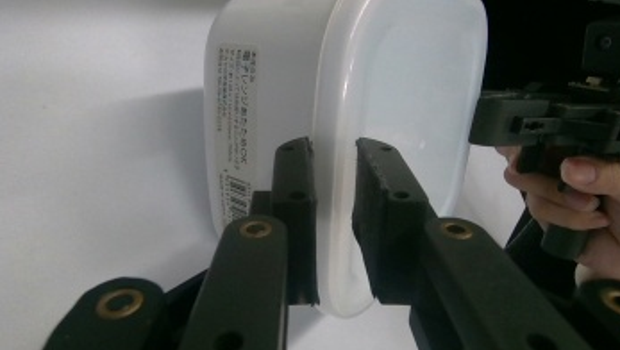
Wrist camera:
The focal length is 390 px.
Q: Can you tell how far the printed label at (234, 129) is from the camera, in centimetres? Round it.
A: 16
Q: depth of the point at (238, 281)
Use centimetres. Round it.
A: 6
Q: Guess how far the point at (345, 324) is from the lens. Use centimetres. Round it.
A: 21
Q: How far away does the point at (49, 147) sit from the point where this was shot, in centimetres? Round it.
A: 13
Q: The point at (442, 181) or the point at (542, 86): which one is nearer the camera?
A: point at (442, 181)
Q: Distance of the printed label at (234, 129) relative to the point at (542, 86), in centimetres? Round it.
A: 20
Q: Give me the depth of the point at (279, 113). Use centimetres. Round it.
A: 14
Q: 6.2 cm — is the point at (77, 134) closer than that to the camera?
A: no
